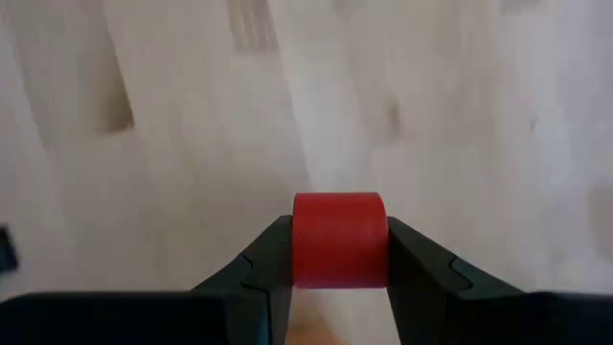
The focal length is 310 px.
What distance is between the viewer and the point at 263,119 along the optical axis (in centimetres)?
20.1

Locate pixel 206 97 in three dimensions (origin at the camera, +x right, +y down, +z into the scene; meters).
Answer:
(-0.062, -0.047, 0.191)

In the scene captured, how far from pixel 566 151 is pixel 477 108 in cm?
10.3

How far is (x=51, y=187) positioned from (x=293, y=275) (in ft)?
0.514

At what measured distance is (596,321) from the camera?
0.120ft

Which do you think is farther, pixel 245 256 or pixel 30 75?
pixel 30 75

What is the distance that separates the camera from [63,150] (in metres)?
0.171

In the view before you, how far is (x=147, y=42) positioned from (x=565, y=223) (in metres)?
0.356

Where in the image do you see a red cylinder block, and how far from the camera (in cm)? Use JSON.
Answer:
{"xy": [337, 238], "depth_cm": 9.6}

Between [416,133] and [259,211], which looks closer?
[259,211]

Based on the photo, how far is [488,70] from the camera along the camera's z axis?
9.78 inches

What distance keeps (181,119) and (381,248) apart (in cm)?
14.6

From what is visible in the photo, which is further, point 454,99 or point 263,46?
point 454,99

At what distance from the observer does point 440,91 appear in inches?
9.30

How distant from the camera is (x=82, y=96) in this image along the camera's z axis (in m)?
0.173

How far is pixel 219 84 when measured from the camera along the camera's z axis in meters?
0.193

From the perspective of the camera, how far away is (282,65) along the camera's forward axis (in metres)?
0.203

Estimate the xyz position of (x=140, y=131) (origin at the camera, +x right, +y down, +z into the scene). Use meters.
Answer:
(-0.098, -0.025, 0.181)
